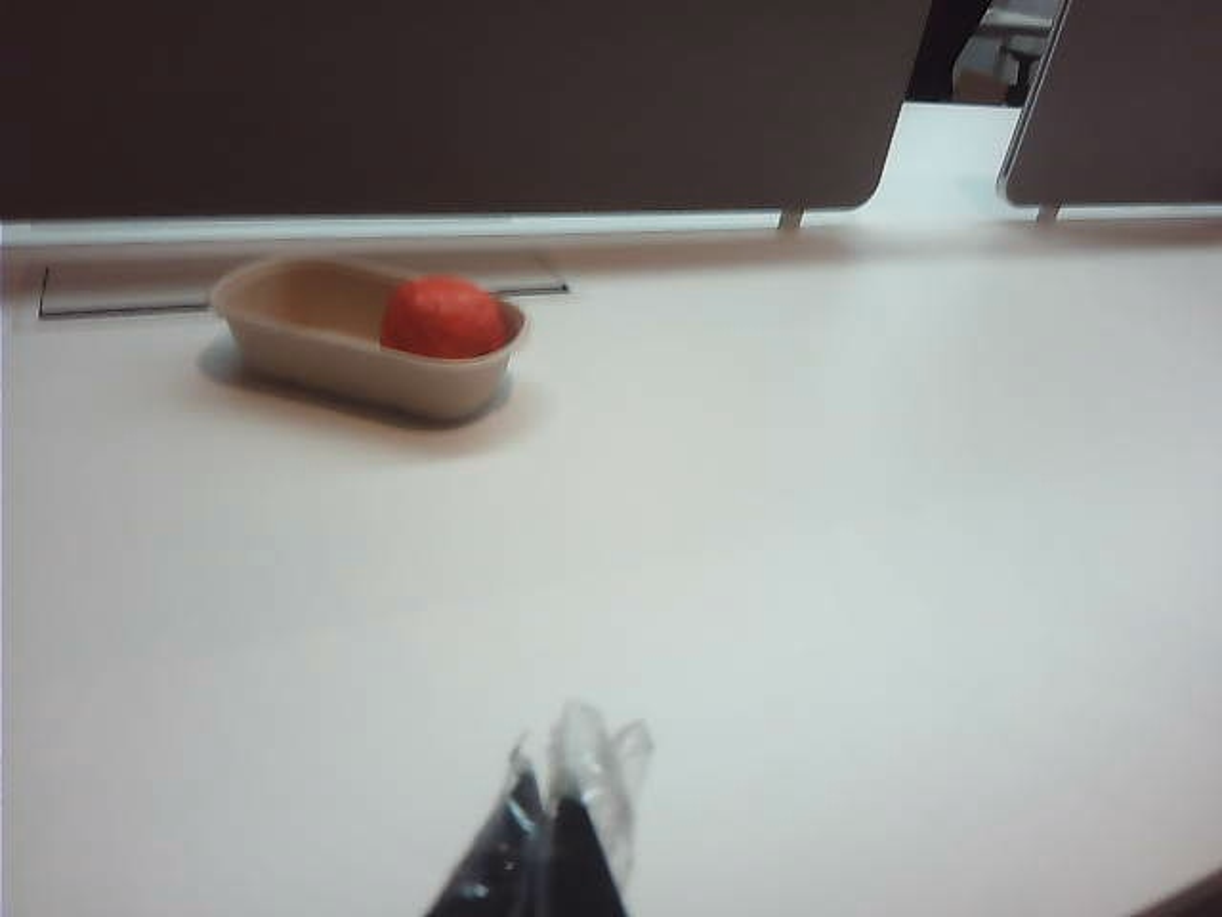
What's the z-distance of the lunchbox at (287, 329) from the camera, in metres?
Approximately 0.491 m.
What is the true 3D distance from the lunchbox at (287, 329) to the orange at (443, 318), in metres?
It's about 0.088 m.
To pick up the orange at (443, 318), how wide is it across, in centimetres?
It's about 7.2 cm across.
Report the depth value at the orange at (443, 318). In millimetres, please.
About 496 mm from the camera.
